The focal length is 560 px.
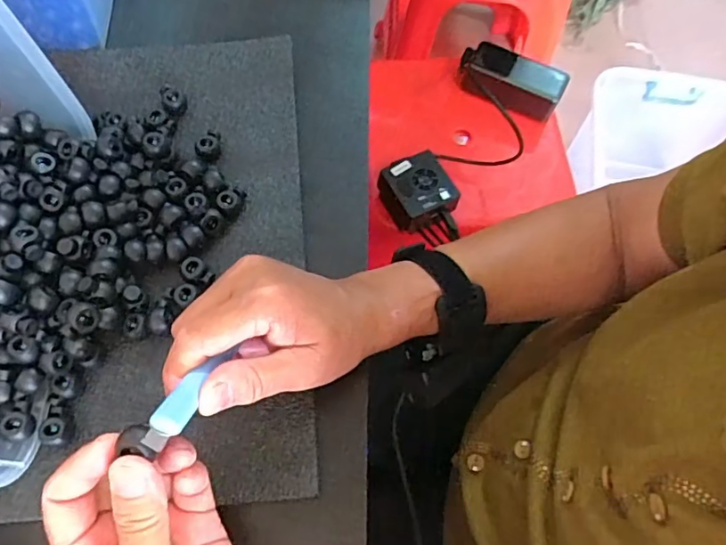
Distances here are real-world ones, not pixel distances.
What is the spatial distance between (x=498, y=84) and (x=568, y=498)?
580mm

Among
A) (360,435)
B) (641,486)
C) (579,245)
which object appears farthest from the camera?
(579,245)

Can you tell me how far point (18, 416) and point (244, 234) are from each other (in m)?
0.172

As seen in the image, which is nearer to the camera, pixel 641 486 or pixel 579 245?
pixel 641 486

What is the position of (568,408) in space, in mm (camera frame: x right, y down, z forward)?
(135, 89, 371)

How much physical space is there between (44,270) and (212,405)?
0.498 ft

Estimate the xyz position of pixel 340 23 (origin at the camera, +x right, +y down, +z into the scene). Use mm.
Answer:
(-19, -206, 463)

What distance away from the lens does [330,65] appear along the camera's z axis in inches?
17.69

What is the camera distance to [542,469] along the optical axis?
36.6 centimetres

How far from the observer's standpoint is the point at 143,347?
0.339 meters

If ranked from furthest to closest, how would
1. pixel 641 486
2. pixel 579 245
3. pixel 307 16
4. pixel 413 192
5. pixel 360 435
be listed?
pixel 413 192 → pixel 307 16 → pixel 579 245 → pixel 360 435 → pixel 641 486

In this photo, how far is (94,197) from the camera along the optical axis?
35.5 cm

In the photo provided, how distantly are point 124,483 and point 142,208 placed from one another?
0.197 metres

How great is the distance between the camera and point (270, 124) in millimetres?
406

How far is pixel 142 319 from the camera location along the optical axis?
33.8cm

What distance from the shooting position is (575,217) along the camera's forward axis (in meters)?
0.395

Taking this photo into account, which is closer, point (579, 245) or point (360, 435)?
point (360, 435)

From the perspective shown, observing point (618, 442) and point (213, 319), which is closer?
point (213, 319)

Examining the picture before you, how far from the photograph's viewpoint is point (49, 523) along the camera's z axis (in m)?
0.232

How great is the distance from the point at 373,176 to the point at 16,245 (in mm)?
494

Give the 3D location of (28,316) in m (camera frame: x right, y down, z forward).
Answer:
(-0.191, 0.025, 0.309)

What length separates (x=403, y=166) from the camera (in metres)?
0.682

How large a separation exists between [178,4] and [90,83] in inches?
4.25
